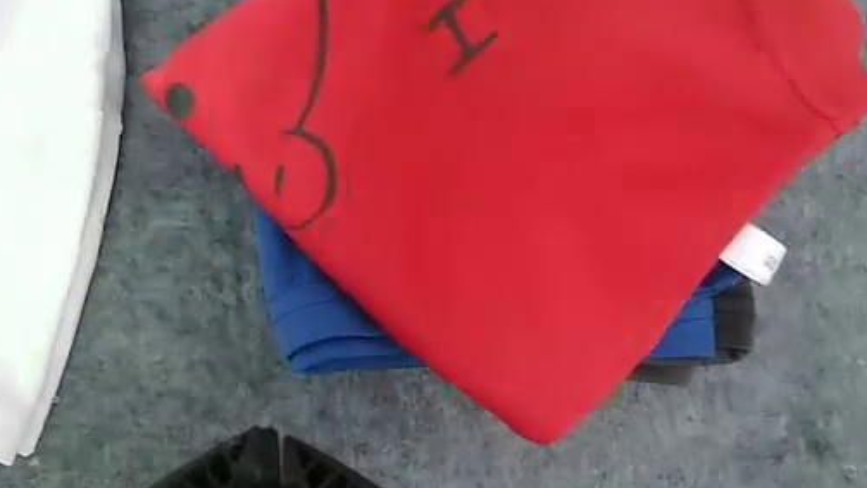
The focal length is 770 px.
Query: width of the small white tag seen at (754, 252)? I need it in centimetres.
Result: 1.6 cm.
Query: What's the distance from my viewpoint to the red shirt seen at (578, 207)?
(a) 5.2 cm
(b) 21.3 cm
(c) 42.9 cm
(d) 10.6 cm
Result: (b) 21.3 cm
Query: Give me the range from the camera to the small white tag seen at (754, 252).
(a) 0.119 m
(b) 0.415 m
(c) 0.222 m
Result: (c) 0.222 m
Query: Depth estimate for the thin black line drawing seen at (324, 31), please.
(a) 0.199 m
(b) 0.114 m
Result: (a) 0.199 m
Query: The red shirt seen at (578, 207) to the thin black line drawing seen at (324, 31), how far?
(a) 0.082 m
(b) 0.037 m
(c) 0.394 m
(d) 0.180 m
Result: (a) 0.082 m
